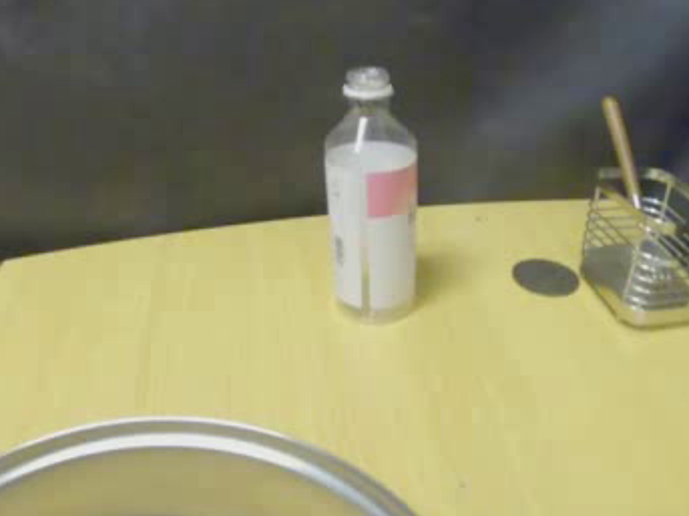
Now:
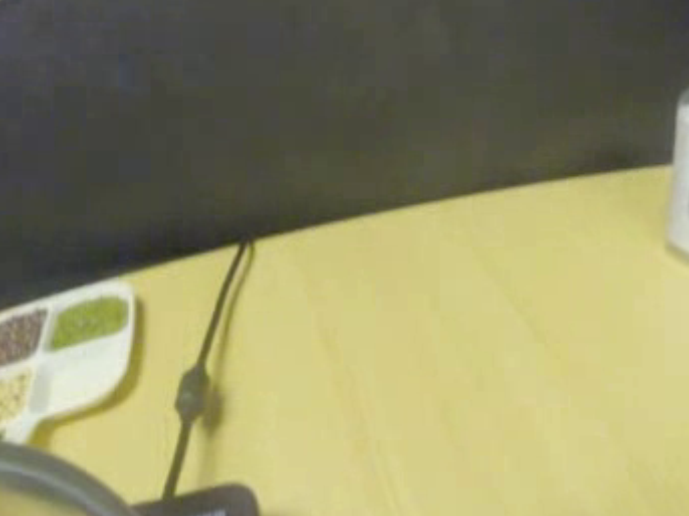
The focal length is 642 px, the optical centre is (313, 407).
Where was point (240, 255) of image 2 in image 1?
out of view
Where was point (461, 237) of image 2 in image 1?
[146, 269]
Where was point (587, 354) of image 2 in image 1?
[158, 394]
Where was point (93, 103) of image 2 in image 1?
out of view
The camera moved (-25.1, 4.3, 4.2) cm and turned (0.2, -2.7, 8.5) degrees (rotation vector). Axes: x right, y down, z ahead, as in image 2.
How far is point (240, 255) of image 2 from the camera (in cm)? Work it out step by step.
Same point in image 1: out of view, so can't triangulate
Estimated depth ≈ 50.4 cm
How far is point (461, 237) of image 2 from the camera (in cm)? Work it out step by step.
Same point in image 1: (146, 269)
Lens distortion: too large to triangulate
Estimated depth ≈ 48.4 cm
